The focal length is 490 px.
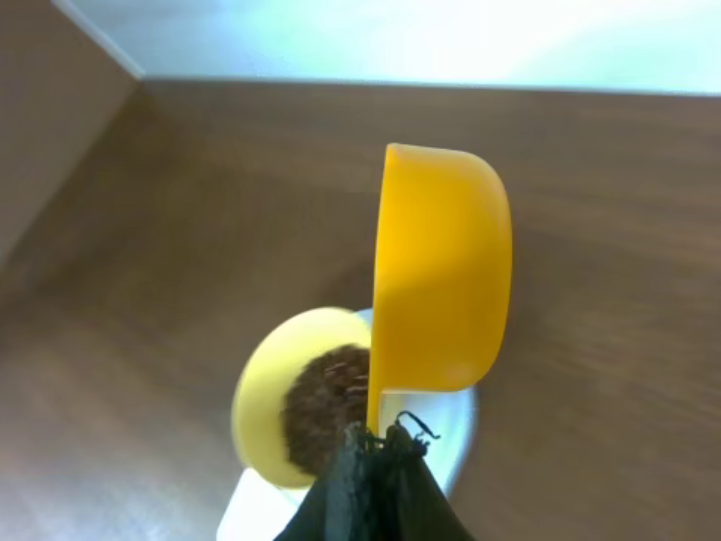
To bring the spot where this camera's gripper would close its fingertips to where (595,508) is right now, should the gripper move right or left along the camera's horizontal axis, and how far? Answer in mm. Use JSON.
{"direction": "right", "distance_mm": 136}

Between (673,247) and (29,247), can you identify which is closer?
(673,247)

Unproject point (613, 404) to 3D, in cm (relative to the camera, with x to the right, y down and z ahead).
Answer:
(16.2, 8.6, 30.3)

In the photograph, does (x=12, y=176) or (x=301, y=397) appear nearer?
(x=301, y=397)

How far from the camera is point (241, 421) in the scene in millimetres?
341

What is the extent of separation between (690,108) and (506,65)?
163mm

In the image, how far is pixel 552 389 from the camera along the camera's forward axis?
326mm

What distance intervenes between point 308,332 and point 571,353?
18.7 centimetres

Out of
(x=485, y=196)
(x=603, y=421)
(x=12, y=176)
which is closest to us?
(x=485, y=196)

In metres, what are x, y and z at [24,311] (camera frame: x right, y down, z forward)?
(-0.498, 0.062, 0.741)

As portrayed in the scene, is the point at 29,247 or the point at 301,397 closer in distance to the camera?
the point at 301,397

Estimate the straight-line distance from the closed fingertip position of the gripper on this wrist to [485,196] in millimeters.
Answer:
58

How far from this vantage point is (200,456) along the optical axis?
0.449m

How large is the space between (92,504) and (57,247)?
461mm

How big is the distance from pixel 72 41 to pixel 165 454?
0.745 metres

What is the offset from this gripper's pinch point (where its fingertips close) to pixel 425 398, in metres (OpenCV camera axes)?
(0.040, 0.051, 0.230)

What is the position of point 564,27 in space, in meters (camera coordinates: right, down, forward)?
(0.166, -0.197, 0.386)

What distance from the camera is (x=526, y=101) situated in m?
0.459

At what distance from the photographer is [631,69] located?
38.7 centimetres

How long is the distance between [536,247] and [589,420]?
0.452 ft

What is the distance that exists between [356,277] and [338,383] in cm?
13.1

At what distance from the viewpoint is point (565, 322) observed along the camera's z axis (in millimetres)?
342

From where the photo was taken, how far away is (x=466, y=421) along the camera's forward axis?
1.064 ft

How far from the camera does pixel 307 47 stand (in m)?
0.602

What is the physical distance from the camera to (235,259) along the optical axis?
0.561 meters

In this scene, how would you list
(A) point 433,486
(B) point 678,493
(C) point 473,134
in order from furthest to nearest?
(C) point 473,134 → (B) point 678,493 → (A) point 433,486

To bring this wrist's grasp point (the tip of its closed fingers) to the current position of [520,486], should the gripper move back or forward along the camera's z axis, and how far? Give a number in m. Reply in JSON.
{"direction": "forward", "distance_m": 0.213}
